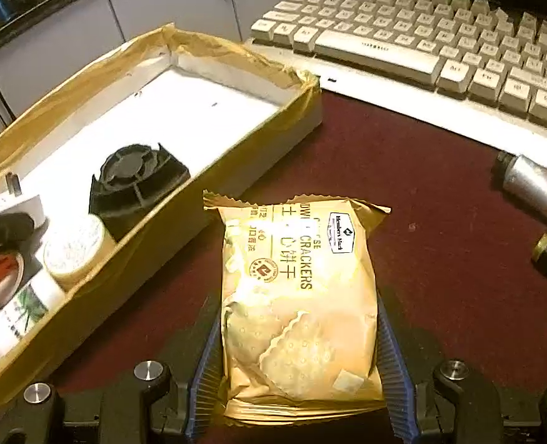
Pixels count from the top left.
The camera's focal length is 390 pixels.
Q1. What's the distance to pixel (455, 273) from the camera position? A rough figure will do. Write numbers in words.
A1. one hundred seventy-four millimetres

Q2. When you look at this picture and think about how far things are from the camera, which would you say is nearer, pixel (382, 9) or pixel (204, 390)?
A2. pixel (204, 390)

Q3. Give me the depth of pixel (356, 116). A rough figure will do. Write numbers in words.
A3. two hundred sixty-one millimetres

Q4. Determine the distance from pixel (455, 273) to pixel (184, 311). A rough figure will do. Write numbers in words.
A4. one hundred thirty-seven millimetres

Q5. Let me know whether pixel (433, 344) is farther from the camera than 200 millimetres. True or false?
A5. false

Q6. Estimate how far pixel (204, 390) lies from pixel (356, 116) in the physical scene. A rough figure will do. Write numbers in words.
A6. two hundred twenty-five millimetres

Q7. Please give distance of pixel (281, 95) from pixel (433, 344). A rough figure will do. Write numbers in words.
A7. two hundred twenty-one millimetres

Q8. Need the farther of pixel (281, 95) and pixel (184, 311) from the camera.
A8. pixel (281, 95)

